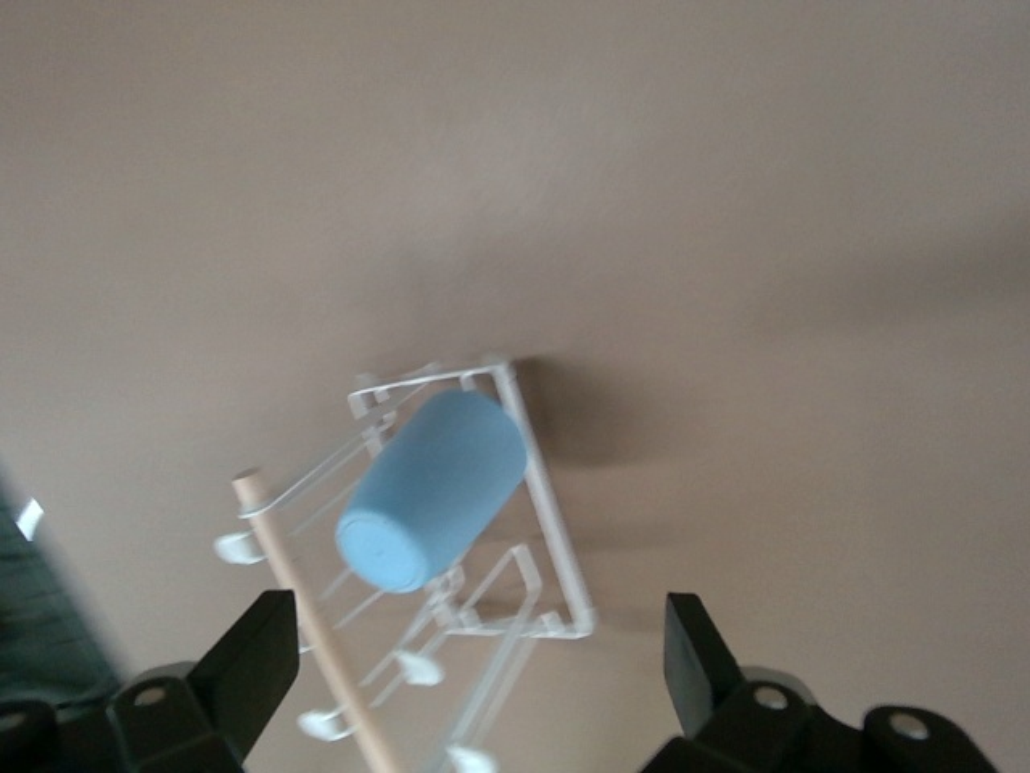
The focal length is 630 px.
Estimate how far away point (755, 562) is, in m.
0.41
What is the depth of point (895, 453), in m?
0.35
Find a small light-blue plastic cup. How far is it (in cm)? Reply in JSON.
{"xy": [432, 491], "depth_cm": 31.2}
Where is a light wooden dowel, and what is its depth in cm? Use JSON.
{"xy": [314, 620], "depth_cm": 33.0}
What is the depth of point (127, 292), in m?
0.55
